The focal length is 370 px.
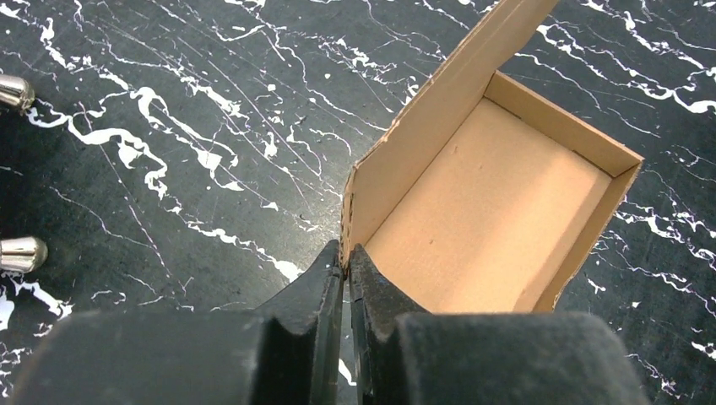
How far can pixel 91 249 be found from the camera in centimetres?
26.2

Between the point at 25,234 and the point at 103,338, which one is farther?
the point at 25,234

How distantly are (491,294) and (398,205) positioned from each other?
9.8 centimetres

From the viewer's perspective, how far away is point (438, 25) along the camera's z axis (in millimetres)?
339

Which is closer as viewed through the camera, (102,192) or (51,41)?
(102,192)

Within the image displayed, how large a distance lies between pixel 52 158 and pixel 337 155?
217mm

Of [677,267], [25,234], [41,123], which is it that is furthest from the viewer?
[677,267]

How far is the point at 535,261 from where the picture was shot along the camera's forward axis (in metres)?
0.284

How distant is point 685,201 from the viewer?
0.320 meters

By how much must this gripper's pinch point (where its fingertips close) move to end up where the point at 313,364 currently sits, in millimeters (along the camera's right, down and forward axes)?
(-4, 7, -92)

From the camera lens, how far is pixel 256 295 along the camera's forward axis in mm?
266

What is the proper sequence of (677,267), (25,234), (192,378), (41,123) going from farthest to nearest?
(677,267) > (41,123) > (25,234) > (192,378)

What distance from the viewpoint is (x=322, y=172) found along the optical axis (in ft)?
0.963

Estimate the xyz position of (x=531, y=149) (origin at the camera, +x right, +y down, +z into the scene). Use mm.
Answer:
(152, -48, 308)

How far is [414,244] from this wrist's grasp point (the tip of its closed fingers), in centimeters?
14.2

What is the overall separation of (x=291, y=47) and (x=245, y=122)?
81 mm

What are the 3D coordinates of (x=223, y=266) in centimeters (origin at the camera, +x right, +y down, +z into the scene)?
(-9.4, 4.4, 26.8)

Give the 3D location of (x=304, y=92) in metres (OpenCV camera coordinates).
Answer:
(-0.040, -0.096, 0.309)

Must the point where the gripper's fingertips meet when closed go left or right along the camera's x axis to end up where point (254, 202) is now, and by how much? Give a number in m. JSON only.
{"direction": "left", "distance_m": 0.072}

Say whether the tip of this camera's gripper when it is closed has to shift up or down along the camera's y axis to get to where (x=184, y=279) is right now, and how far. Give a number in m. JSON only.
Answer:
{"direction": "down", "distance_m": 0.036}

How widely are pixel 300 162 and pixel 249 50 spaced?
0.112m

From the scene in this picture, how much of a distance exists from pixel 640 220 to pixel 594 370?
36.2 cm

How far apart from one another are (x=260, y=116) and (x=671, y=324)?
375mm

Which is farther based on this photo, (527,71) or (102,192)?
(527,71)

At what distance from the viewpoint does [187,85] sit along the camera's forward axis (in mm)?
300

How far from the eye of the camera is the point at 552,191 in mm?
299

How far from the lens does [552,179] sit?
302mm
